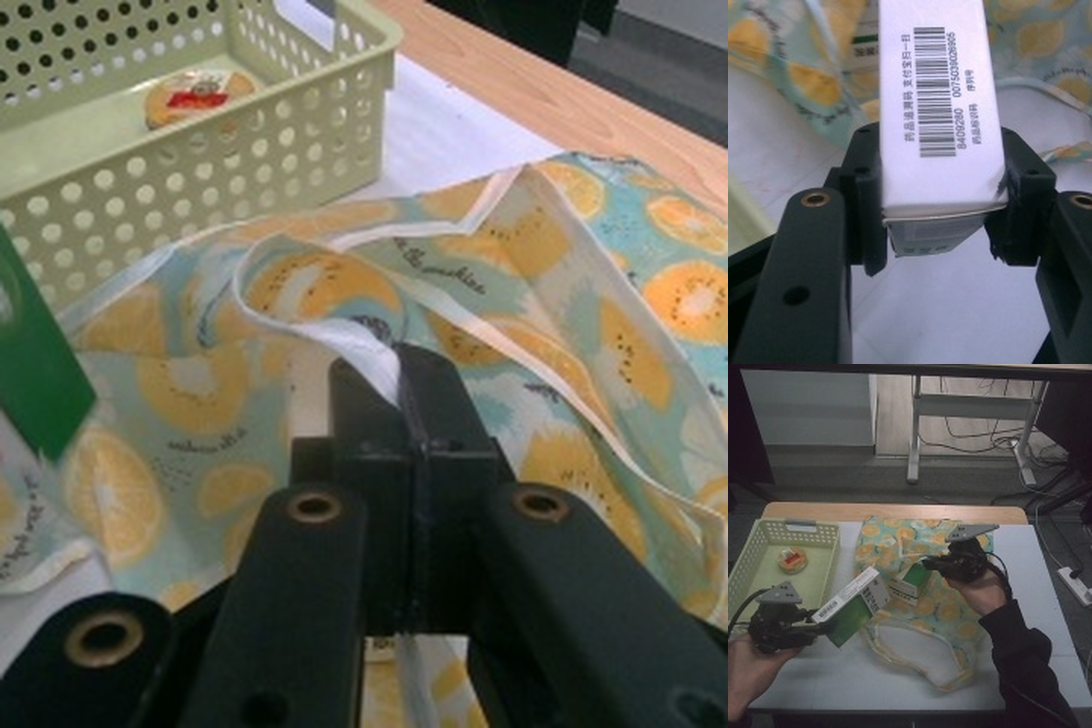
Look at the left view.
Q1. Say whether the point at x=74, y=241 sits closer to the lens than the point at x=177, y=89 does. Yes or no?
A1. Yes.

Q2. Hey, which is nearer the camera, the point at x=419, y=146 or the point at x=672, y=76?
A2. point at x=419, y=146

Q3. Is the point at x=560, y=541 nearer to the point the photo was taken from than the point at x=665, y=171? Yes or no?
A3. Yes.

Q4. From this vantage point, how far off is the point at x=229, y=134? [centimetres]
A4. 30

